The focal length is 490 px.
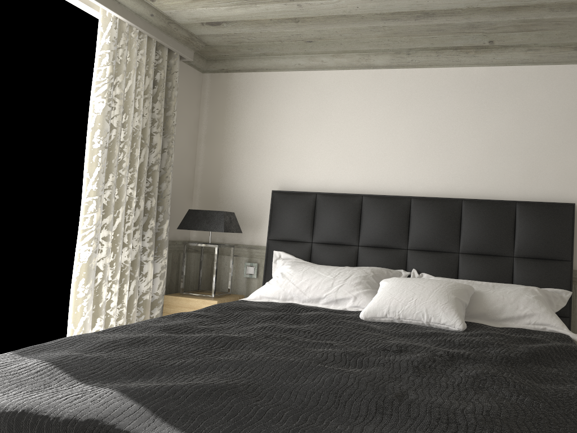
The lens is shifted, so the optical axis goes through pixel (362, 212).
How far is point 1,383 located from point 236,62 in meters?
3.43

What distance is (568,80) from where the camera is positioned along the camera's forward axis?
3743 mm

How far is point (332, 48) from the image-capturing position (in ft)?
13.1

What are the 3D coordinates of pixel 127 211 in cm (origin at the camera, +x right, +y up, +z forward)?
(-170, 1, 356)

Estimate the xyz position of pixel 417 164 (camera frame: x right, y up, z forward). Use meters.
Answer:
(0.45, 0.39, 4.00)

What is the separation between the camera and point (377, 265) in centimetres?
386

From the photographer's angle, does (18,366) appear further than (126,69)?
No

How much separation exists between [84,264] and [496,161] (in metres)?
3.02

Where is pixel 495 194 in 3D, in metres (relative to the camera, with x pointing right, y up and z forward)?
(1.04, 0.14, 3.83)

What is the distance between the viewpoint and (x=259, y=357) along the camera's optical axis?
75.4 inches

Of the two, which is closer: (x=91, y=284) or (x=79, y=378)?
(x=79, y=378)

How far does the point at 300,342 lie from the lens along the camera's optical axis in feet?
7.34

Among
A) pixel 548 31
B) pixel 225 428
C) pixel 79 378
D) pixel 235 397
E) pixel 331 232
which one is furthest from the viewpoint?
pixel 331 232

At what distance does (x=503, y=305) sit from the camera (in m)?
3.10

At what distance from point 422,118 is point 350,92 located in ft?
2.20

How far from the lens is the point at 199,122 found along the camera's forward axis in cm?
454

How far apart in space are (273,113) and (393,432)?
3483 millimetres

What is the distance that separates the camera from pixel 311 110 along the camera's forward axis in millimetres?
4261

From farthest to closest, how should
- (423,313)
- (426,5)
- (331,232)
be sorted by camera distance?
1. (331,232)
2. (426,5)
3. (423,313)

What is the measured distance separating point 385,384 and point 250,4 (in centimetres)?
270

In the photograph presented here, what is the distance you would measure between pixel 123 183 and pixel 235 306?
4.10ft

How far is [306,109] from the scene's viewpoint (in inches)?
168

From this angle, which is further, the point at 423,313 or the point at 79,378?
the point at 423,313
